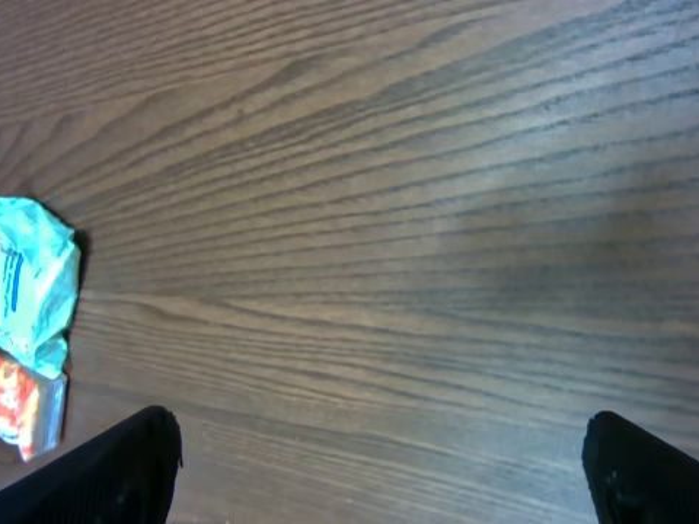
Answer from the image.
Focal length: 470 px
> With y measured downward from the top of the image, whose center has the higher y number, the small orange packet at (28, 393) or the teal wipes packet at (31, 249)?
The small orange packet.
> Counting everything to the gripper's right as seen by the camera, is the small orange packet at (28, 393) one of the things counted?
No.
